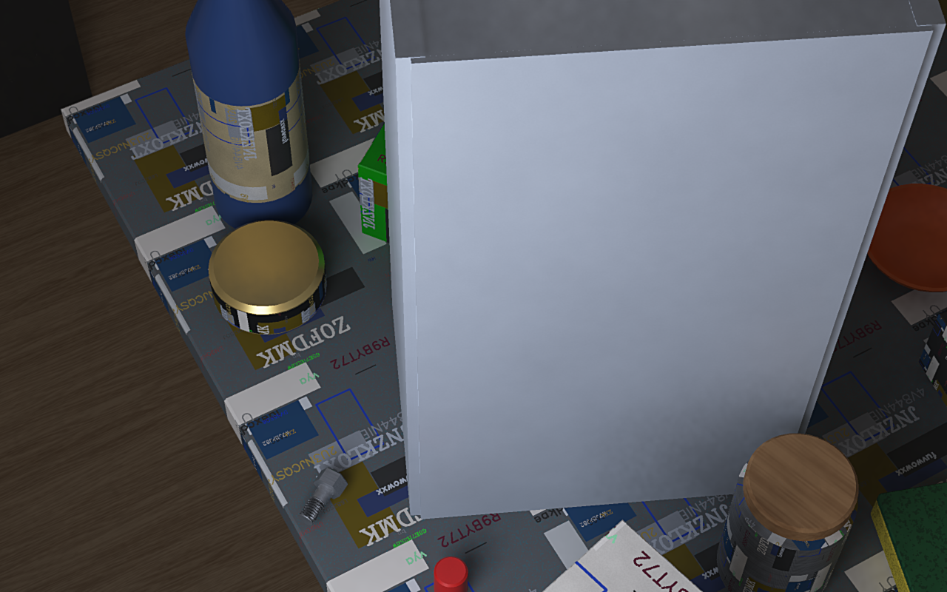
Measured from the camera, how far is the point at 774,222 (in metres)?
0.950

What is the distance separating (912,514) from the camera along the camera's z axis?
1.176 meters

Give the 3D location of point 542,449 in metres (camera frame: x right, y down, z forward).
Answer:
(0.045, 0.100, 1.135)

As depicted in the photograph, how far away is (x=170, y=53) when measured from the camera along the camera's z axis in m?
2.437

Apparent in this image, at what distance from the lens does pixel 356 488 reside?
1212mm

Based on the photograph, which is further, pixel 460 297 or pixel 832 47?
pixel 460 297

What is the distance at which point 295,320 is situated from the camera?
4.176 feet

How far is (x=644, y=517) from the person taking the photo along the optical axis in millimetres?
1202

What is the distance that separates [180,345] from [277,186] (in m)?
0.911

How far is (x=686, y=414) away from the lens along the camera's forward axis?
111.4cm

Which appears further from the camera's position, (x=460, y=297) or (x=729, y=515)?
(x=729, y=515)

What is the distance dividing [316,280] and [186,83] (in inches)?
9.85

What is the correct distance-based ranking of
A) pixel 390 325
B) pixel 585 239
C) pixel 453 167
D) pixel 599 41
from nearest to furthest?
pixel 599 41, pixel 453 167, pixel 585 239, pixel 390 325

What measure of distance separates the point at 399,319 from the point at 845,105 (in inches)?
13.94

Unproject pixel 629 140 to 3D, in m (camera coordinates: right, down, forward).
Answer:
(0.079, -0.078, 0.879)

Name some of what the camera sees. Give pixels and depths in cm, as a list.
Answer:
- jar (788, 516): 106.8 cm
- bolt (324, 492): 119.3 cm

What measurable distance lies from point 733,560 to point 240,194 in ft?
1.483

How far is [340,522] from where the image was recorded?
1.197 meters
